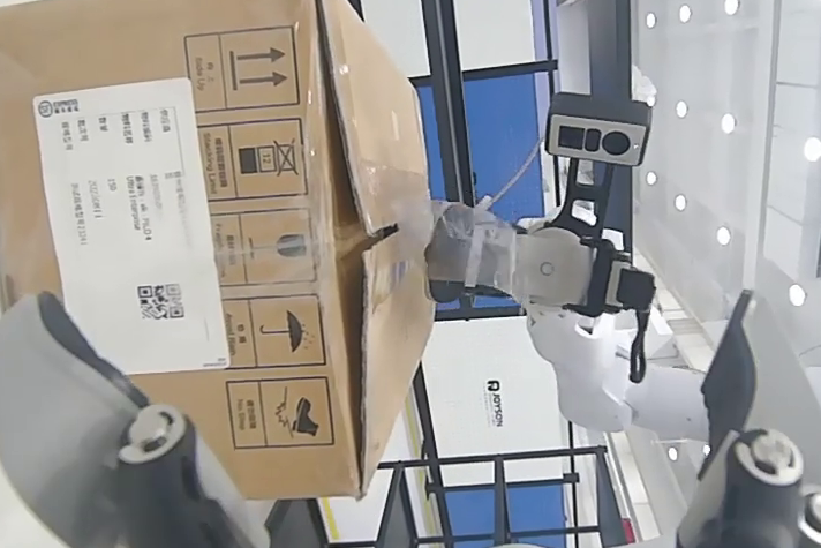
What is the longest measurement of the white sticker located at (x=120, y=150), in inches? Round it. That's around 5 inches.
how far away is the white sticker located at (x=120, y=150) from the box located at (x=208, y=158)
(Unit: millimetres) Just about 40 millimetres.
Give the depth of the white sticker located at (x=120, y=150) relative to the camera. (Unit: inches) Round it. It's about 9 inches away.
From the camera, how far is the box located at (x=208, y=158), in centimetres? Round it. About 24 centimetres from the camera.
